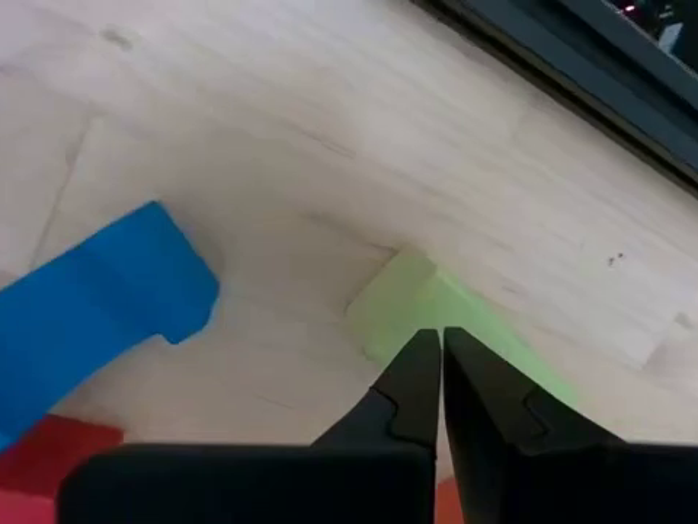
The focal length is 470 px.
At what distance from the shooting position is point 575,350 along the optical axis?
15.7 cm

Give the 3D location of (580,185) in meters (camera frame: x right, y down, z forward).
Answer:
(0.073, -0.024, 0.140)

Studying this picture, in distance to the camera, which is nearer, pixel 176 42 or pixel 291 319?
pixel 176 42

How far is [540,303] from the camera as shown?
150mm

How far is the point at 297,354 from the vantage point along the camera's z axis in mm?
145

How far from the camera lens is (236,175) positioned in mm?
128

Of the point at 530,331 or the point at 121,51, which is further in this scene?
the point at 530,331

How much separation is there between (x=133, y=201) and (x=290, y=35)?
0.193 ft

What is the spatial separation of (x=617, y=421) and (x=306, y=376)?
0.120m

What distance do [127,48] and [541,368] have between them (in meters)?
0.154

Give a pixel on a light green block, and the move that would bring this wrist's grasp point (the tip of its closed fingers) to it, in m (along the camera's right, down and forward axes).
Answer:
(407, 300), offset (-0.003, -0.007, 0.036)

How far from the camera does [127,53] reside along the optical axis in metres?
0.117

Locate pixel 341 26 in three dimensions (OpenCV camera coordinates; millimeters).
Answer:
(-2, -60, 120)

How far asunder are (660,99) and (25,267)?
174 millimetres

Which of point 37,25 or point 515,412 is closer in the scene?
point 515,412

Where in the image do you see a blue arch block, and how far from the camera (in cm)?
[64, 328], 12.0 cm

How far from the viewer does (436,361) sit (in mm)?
83

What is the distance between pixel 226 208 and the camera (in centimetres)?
13.0

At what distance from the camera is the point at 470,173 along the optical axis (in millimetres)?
135
